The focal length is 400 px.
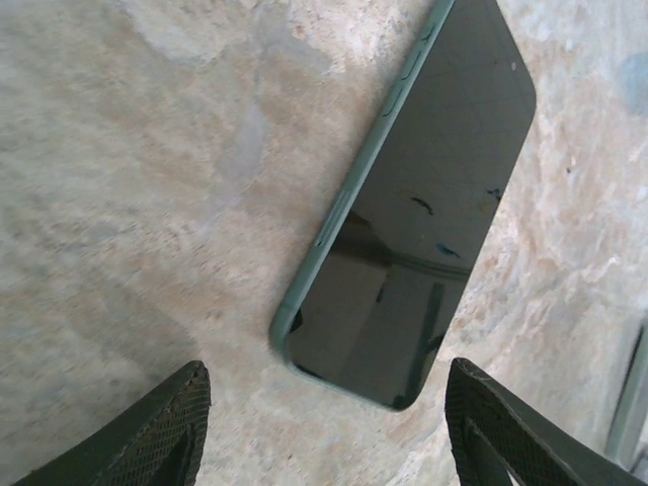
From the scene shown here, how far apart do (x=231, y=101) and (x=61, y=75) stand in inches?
1.36

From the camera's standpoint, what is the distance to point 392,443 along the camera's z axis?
0.153 meters

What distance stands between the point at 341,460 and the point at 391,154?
4.07 inches

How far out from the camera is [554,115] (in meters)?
0.213

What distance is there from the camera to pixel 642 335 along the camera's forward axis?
405 mm

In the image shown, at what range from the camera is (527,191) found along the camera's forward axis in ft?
0.659

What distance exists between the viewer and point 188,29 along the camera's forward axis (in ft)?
0.283

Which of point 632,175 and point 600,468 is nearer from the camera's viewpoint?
point 600,468

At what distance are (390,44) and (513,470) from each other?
0.391 ft

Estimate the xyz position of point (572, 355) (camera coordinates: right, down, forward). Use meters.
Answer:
(0.177, 0.079, 0.279)

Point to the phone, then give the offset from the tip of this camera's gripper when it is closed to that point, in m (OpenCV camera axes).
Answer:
[410, 233], offset (0.027, -0.037, 0.033)

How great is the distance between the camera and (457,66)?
0.132m

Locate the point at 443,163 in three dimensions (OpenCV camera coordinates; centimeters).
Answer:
(4.1, -2.8, 13.5)

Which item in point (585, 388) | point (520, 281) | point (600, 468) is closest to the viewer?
point (600, 468)

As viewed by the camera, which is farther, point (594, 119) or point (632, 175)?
point (632, 175)

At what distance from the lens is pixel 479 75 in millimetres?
141

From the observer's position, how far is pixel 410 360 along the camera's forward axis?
0.451 ft

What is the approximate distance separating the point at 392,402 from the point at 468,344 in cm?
6.4
